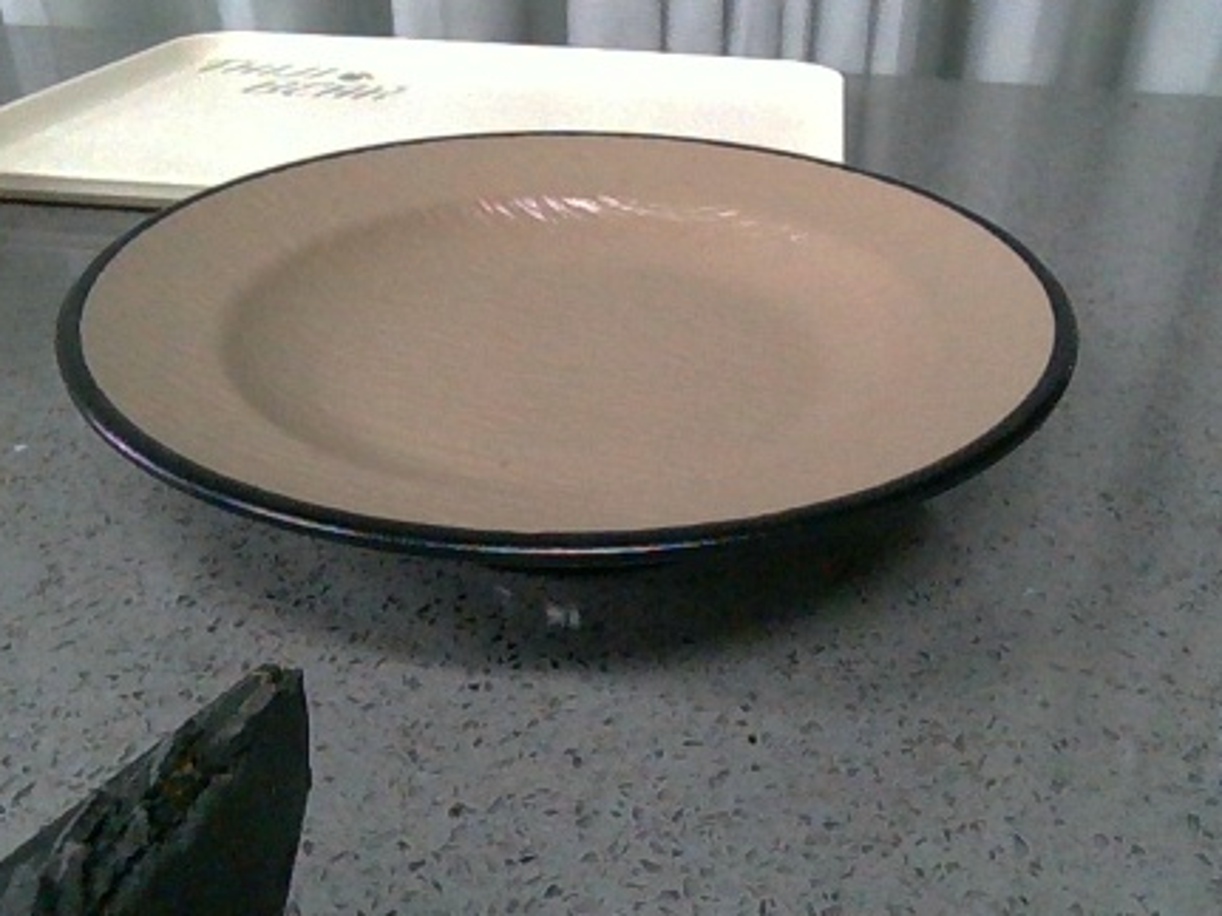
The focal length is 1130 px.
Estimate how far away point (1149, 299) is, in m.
0.38
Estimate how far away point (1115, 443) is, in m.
0.30
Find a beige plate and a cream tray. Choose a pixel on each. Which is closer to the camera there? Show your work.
Beige plate: pixel (562, 336), depth ~ 29.9 cm
Cream tray: pixel (143, 109), depth ~ 57.1 cm
Comparison: 29.9 < 57.1
Answer: beige plate
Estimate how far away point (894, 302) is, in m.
0.28
